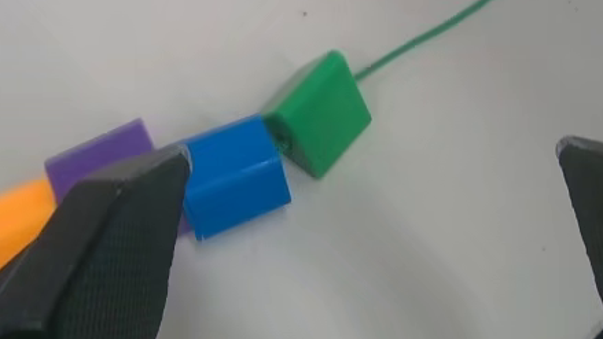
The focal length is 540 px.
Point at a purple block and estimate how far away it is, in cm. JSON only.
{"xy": [124, 142], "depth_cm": 15.0}
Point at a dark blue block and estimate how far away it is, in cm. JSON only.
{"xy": [236, 183], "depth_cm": 14.9}
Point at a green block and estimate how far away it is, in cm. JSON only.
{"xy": [316, 117], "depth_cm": 17.0}
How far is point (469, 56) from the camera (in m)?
0.21
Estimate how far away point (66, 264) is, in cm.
6.2
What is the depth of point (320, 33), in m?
0.21
